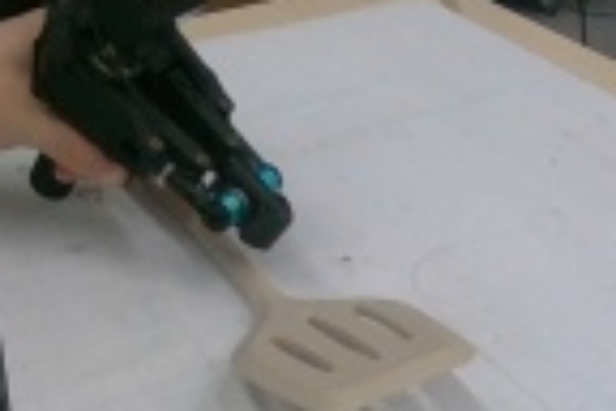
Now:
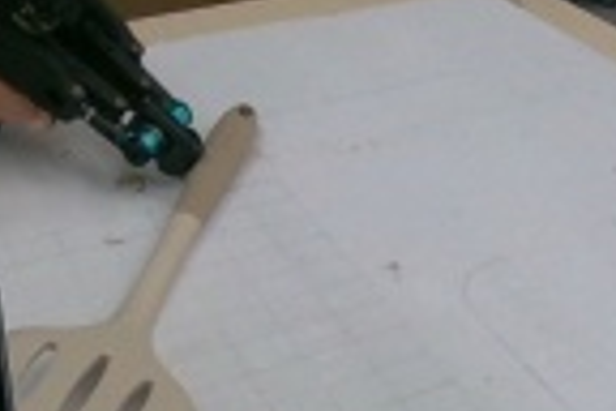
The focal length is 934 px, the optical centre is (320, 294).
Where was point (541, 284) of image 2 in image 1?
[485, 270]
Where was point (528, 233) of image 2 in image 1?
[472, 223]
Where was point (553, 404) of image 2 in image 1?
[501, 378]
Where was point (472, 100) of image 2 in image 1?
[415, 102]
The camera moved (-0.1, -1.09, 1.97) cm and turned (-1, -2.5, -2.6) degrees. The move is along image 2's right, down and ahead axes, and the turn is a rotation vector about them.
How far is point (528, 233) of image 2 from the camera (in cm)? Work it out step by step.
In image 1: (472, 223)
Lens distortion: small
With the camera's turn undone = (472, 223) rotated by (1, 2.5, 2.6) degrees = (518, 214)
Parallax in y = 214 - 233 = -19 px
Pixels from centre = 214 - 294 = -80 px
Depth = (focal length × move down - pixels from centre × move ahead) / parallax = (934 × (-1.09) - (-80) × 1.97) / (-19) = (-1018.06 - (-157.6)) / (-19) = -860.46 / (-19) = 45.3 cm
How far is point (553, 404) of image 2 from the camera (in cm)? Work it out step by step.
In image 1: (501, 378)
Lens distortion: small
With the camera's turn undone = (501, 378) rotated by (1, 2.5, 2.6) degrees = (540, 371)
Parallax in y = 371 - 404 = -33 px
Pixels from centre = 371 - 294 = 77 px
Depth = (focal length × move down - pixels from centre × move ahead) / parallax = (934 × (-1.09) - 77 × 1.97) / (-33) = (-1018.06 - 151.69) / (-33) = -1169.75 / (-33) = 35.4 cm
